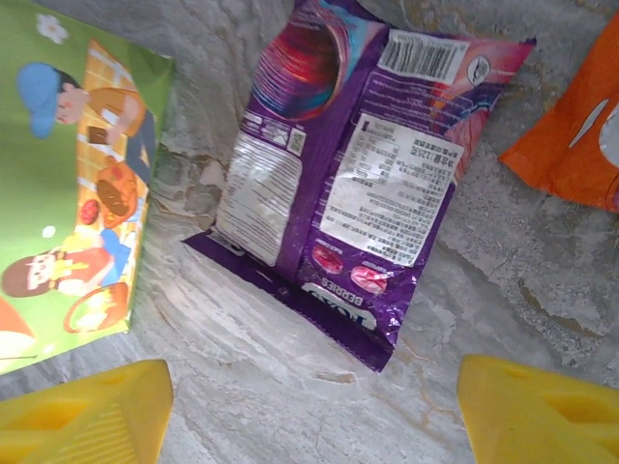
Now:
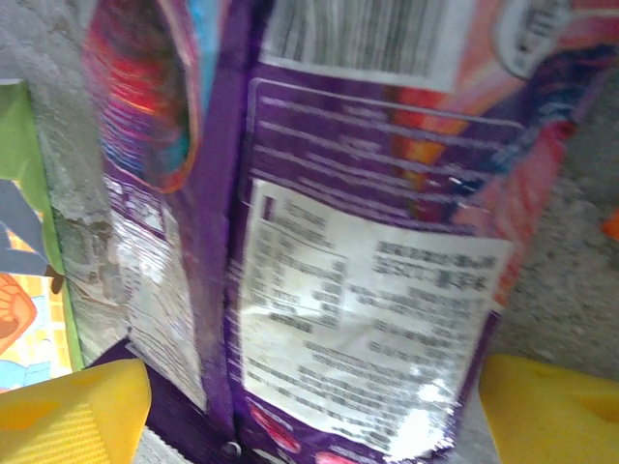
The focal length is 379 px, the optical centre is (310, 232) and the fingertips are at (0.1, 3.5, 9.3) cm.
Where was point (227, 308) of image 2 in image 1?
[327, 177]
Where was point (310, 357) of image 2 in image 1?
[368, 201]
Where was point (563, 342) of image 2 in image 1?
[479, 220]
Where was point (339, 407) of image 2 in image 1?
[376, 231]
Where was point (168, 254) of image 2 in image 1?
[283, 158]
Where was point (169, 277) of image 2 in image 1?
[277, 173]
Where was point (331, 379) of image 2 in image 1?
[375, 213]
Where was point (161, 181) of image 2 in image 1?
[299, 114]
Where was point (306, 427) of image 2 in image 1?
[352, 249]
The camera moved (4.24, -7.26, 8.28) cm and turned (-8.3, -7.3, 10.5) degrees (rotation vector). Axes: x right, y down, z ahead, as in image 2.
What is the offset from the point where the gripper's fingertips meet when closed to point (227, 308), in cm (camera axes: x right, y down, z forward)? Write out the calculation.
Match in image 1: (327, 177)
Lens distortion: small
Without the rotation = (327, 177) rotated by (8.3, 7.3, -10.5) degrees = (361, 112)
Parallax in y = 112 - 308 = -196 px
Pixels from centre = 112 - 232 = -120 px
Depth = (focal length * move down - pixels from centre * move ahead) / parallax = (379 * (-7.26) - (-120) * 8.28) / (-196) = (-2751.54 - (-993.6)) / (-196) = -1757.94 / (-196) = 9.0 cm
Right of the camera = (x - centre x) * depth / focal length = (227 - 310) * 9.0 / 379 = -2.0 cm
Down from the camera = (y - centre y) * depth / focal length = (308 - 232) * 9.0 / 379 = 1.8 cm
From the fingertips = (right, down, depth) - fingertips = (-2.0, 1.8, 9.0) - (0.1, 3.5, 9.3) = (-2.1, -1.7, -0.3) cm
Between the fingers? maybe
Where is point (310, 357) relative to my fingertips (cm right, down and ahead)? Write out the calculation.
Match in image 1: (368, 201)
Lens distortion: small
Without the rotation = (368, 201) rotated by (8.3, 7.3, -10.5) degrees = (408, 128)
Parallax in y = 128 - 357 = -229 px
Pixels from centre = 128 - 232 = -104 px
Depth = (focal length * move down - pixels from centre * move ahead) / parallax = (379 * (-7.26) - (-104) * 8.28) / (-229) = (-2751.54 - (-861.12)) / (-229) = -1890.42 / (-229) = 8.3 cm
Right of the camera = (x - centre x) * depth / focal length = (310 - 310) * 8.3 / 379 = 0.0 cm
Down from the camera = (y - centre y) * depth / focal length = (357 - 232) * 8.3 / 379 = 2.7 cm
From the fingertips = (right, down, depth) - fingertips = (0.0, 2.7, 8.3) - (0.1, 3.5, 9.3) = (-0.1, -0.8, -1.0) cm
Between the fingers? maybe
